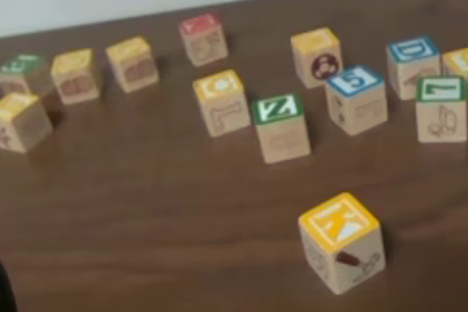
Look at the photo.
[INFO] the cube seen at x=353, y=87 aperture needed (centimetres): 3.7
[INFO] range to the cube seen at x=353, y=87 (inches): 15.8
